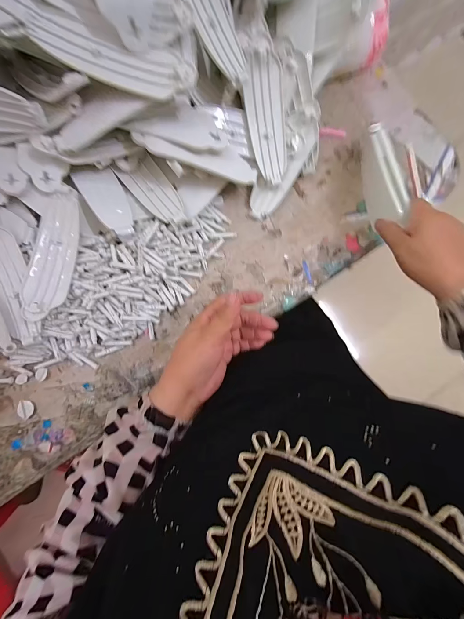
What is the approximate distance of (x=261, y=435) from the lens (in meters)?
0.20

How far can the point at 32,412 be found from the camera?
0.34m

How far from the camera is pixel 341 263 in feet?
1.24

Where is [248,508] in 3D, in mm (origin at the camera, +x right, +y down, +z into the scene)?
(10, 124, 159)

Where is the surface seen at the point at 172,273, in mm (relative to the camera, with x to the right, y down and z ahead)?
(-82, -49, 354)

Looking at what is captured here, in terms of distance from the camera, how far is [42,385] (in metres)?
0.35

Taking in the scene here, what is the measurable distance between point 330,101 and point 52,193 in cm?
43.7

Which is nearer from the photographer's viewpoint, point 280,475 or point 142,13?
point 280,475

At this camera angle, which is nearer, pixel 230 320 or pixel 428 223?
pixel 230 320

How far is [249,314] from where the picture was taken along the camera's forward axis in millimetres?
298

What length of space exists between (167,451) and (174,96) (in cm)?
36.0

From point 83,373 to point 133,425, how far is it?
0.16m

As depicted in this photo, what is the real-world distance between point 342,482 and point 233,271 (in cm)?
27.6

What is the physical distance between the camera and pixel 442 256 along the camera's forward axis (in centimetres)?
27.8

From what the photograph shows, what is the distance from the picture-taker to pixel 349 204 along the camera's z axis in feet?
1.27

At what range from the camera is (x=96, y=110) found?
286mm

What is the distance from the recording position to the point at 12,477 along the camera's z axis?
339 mm

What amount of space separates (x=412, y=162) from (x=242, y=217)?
0.923 feet

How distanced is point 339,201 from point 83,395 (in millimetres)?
463

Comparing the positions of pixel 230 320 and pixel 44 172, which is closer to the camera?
pixel 230 320

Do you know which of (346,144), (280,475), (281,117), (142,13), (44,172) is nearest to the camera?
(280,475)

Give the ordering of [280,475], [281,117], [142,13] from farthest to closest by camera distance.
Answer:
[281,117] → [142,13] → [280,475]

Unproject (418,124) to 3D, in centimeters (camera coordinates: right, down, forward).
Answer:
(29.8, -29.5, 40.9)
